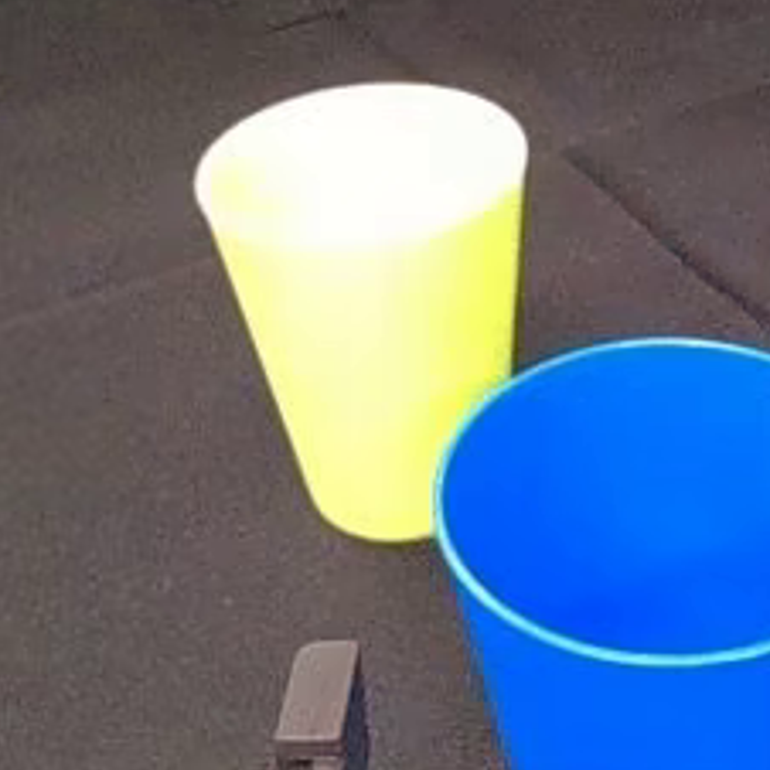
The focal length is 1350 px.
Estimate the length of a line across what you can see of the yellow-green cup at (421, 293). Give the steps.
Physical span ≈ 5.2 cm
Edges: (260, 355), (515, 258)
Span in the image = sqrt((515 - 260)^2 + (355 - 258)^2) = 273 px
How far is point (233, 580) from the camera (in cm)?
27.9
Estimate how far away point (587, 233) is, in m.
0.384
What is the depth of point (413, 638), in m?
0.264
